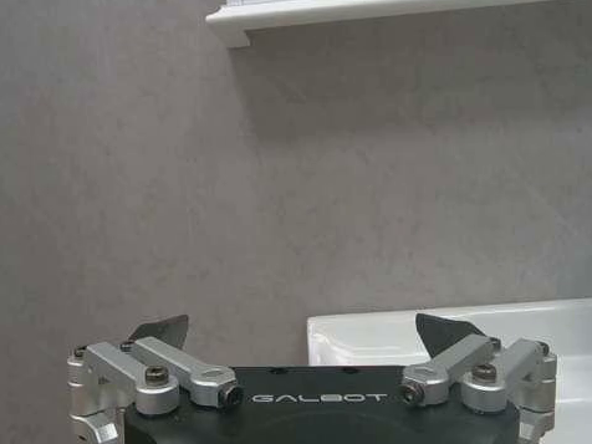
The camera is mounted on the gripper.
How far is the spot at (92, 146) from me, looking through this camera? 65.5 cm
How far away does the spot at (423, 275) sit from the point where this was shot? 67.0 cm
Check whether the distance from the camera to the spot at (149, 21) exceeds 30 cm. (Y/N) Y
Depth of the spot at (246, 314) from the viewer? 68.7 cm
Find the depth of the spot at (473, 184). 64.8 cm
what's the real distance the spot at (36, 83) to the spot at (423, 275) 58.5 cm
